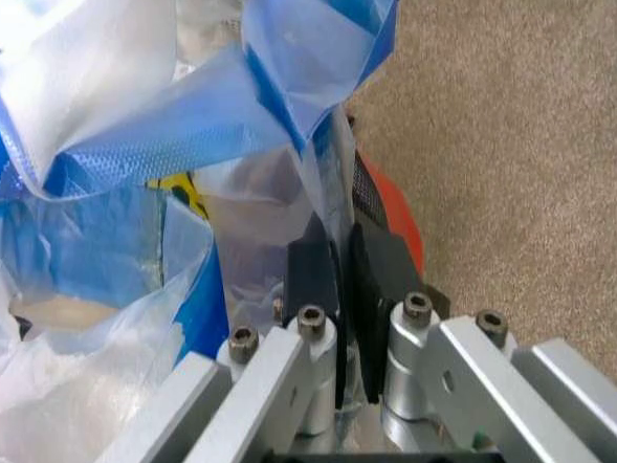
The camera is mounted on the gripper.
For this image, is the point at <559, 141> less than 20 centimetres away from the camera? No
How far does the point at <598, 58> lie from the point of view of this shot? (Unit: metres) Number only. 0.361
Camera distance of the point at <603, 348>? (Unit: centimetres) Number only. 31.1
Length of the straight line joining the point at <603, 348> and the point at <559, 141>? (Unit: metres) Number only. 0.161
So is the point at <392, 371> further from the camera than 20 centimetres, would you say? No
